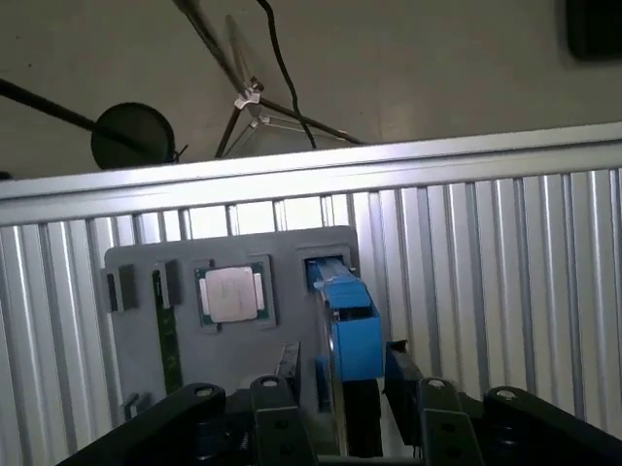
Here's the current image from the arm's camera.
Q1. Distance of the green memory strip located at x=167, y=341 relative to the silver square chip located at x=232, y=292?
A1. The segment joining the silver square chip located at x=232, y=292 and the green memory strip located at x=167, y=341 has a length of 0.063 m.

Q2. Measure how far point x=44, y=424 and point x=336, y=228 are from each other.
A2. Between point x=44, y=424 and point x=336, y=228, the distance is 0.293 m.

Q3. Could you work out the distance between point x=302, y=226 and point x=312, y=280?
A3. Point x=302, y=226 and point x=312, y=280 are 0.045 m apart.

